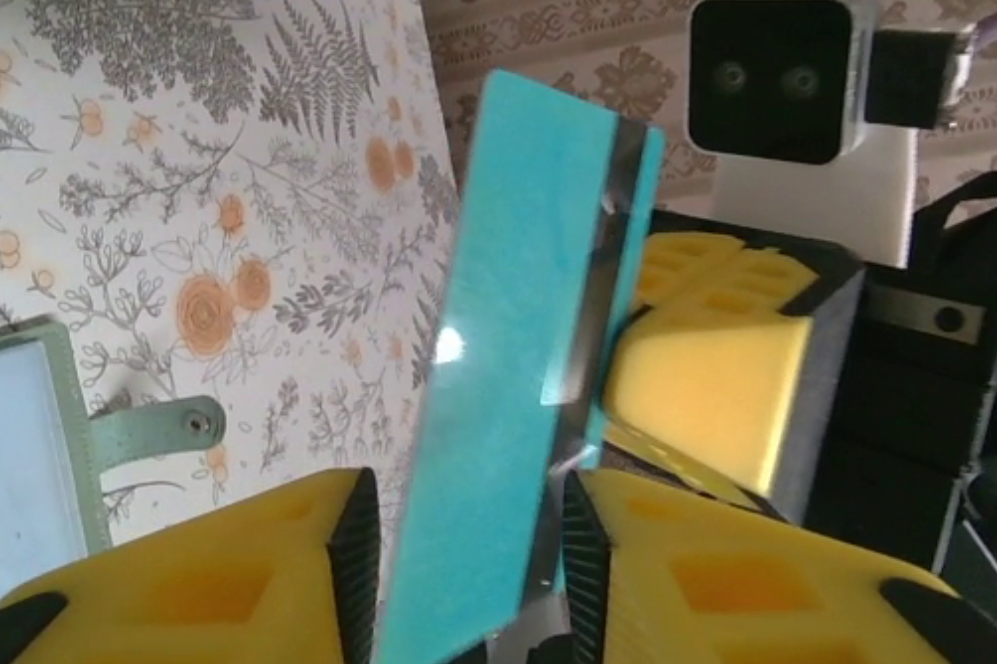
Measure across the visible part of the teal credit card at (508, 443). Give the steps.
Real size ≈ 8.3 cm
Opposite edges: (468, 647), (577, 100)
Apparent size = √((577 − 468)² + (647 − 100)²) = 558 px
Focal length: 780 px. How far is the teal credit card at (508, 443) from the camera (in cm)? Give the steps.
Depth = focal length × real size / apparent size = 780 × 8.3 / 558 = 11.6 cm
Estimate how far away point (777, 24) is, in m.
0.187
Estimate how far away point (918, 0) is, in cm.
59.3
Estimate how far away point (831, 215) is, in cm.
19.5
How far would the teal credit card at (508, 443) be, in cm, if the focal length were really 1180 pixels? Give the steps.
Depth = focal length × real size / apparent size = 1180 × 8.3 / 558 = 17.6 cm
